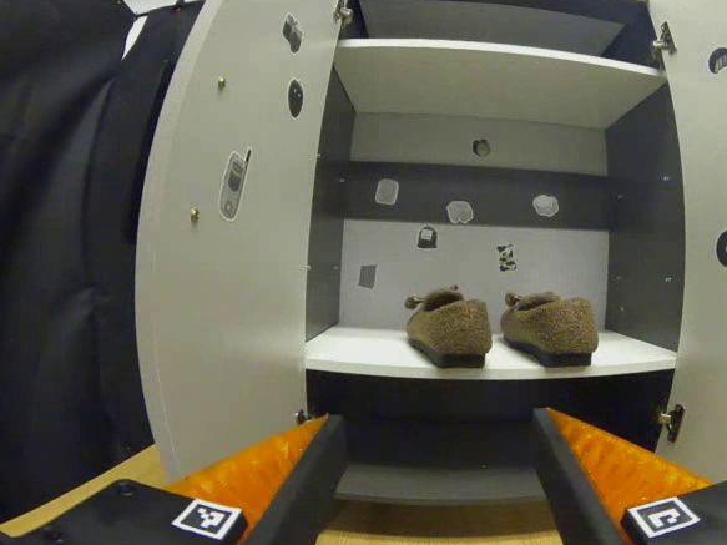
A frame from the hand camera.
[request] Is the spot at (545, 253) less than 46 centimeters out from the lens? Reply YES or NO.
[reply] NO
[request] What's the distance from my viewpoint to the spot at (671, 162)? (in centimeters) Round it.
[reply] 45 centimeters
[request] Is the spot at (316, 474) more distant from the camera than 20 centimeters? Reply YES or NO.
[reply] NO
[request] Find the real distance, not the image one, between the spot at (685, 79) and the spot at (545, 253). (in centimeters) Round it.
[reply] 45 centimeters
